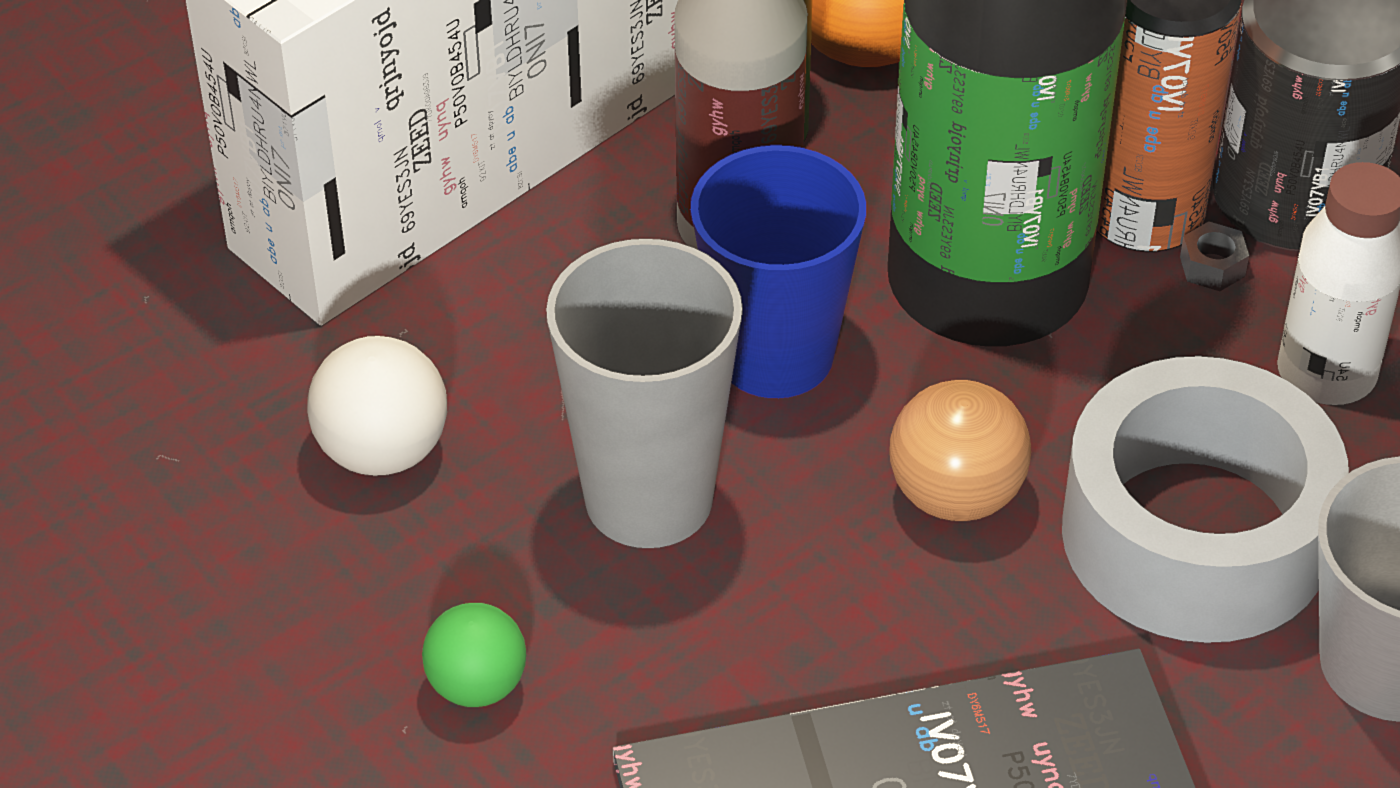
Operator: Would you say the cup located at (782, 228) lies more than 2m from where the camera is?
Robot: no
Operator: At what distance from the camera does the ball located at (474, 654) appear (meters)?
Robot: Its depth is about 1.16m.
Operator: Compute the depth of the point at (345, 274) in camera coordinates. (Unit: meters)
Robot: Around 1.31m.
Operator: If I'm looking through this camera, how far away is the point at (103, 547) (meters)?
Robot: That's 1.24m.
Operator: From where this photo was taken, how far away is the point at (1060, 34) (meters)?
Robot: It's about 1.18m away.
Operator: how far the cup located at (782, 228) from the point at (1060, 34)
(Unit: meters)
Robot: My estimate is 0.17m.
